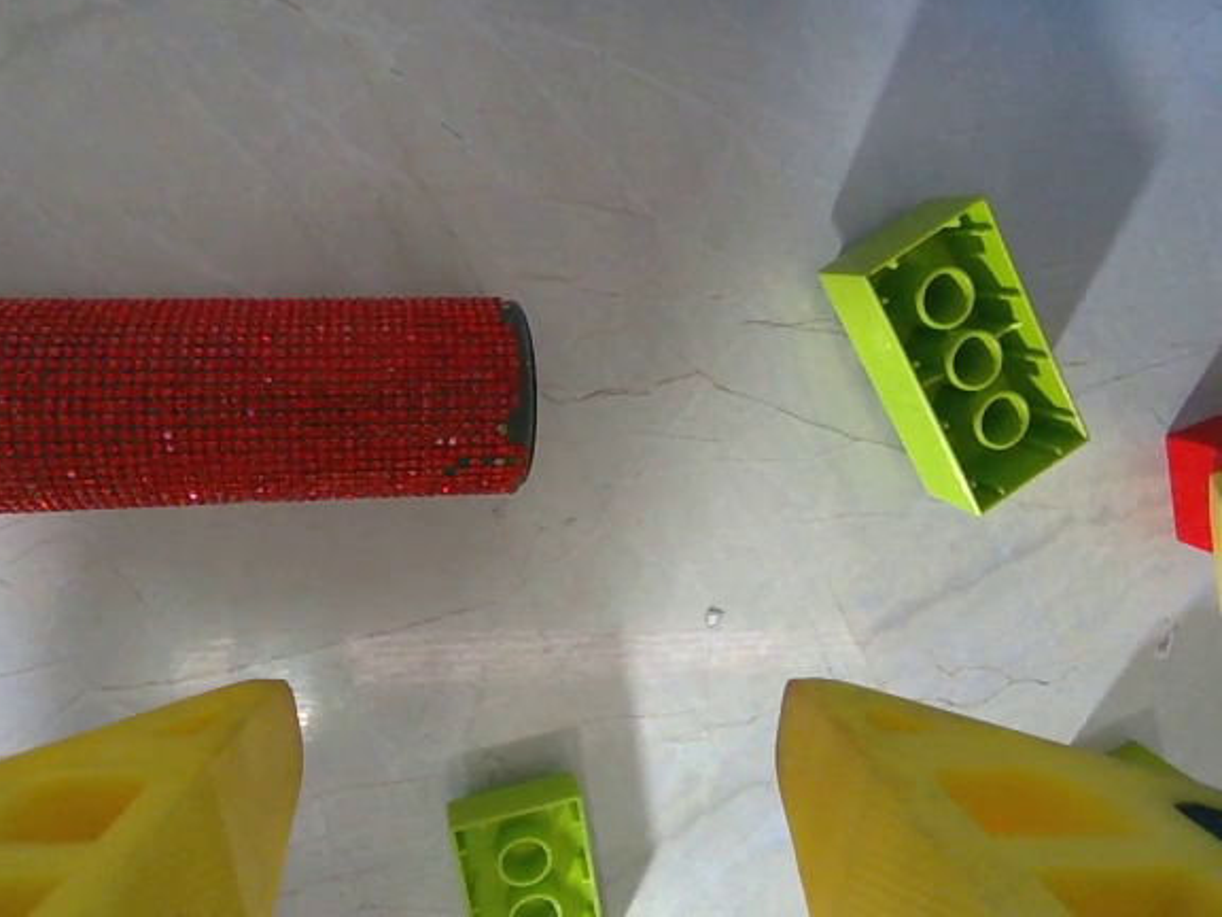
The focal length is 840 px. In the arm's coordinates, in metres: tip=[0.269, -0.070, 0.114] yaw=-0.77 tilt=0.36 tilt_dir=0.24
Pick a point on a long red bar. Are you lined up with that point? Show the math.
Long red bar: at (183, 404)
Where the gripper would land: (449, 503)
Offset right in the picture ≈ -0.048 m
Offset up in the picture ≈ 0.029 m
Picture right, in the arm's axes = (cos(yaw), sin(yaw)) = (cos(-0.77), sin(-0.77)) = (0.718, -0.696)
Picture up, in the arm's axes = (-sin(yaw), cos(yaw)) = (0.696, 0.718)
Move = offset right · picture right + offset up · picture up = -0.048 · (0.718, -0.696) + 0.029 · (0.696, 0.718) = (-0.014, 0.054) m
Goal = tip + move = (0.269, -0.070) + (-0.014, 0.054) = (0.255, -0.016) m
Length of the move = √((-0.014)² + 0.054²) = 0.056 m
Lined up (within 0.02 m)? 0.056 ≥ 0.02, so no
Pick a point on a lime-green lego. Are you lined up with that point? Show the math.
Lime-green lego: at (522, 864)
Where the gripper would land: (449, 503)
Offset right in the picture ≈ 0.014 m
Offset up in the picture ≈ -0.088 m
Picture right, in the arm's axes = (cos(yaw), sin(yaw)) = (cos(-0.77), sin(-0.77)) = (0.718, -0.696)
Picture up, in the arm's axes = (-sin(yaw), cos(yaw)) = (0.696, 0.718)
Move = offset right · picture right + offset up · picture up = 0.014 · (0.718, -0.696) + (-0.088) · (0.696, 0.718) = (-0.051, -0.073) m
Goal = tip + move = (0.269, -0.070) + (-0.051, -0.073) = (0.218, -0.143) m
Length of the move = √((-0.051)² + (-0.073)²) = 0.089 m
Lined up (within 0.02 m)? 0.089 ≥ 0.02, so no
